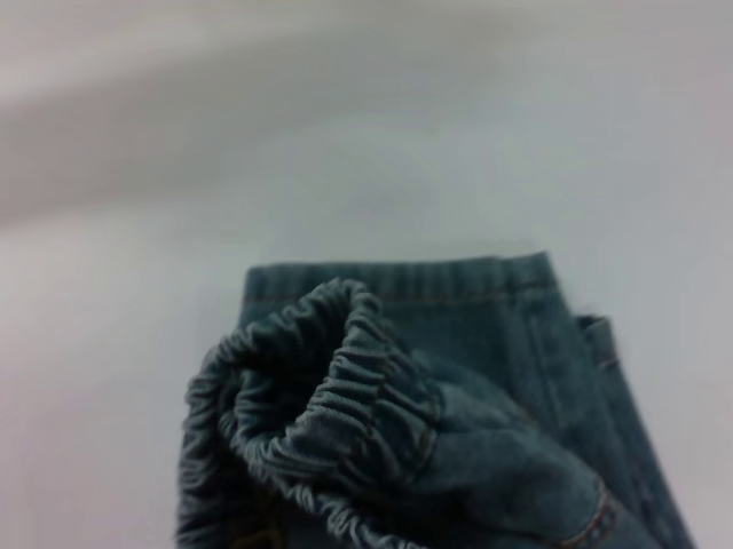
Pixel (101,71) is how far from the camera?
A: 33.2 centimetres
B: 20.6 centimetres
A

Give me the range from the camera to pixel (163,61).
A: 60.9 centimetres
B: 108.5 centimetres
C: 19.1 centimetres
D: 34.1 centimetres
D

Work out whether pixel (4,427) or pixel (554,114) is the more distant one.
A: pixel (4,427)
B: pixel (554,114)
B

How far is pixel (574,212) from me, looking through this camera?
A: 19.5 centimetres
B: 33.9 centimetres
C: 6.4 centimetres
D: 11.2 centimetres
B

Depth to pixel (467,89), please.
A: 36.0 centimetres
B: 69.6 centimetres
A

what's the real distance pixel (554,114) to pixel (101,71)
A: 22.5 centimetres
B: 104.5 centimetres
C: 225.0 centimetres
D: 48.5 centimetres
A

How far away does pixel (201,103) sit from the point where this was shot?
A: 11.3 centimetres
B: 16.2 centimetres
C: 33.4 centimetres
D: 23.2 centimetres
C

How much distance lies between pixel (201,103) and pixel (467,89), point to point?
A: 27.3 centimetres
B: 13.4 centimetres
B

